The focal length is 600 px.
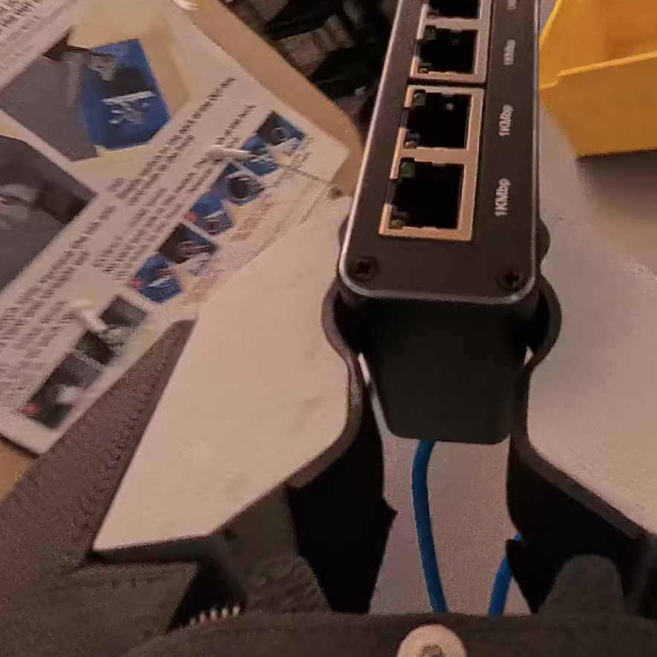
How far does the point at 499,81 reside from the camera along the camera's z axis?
9.3 centimetres

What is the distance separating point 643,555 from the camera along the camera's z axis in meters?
0.060

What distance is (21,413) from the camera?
38.2 centimetres

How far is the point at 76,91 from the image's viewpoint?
405 millimetres

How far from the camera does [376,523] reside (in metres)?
0.439

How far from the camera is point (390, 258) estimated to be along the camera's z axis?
8.5 cm

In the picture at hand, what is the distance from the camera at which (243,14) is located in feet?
10.768
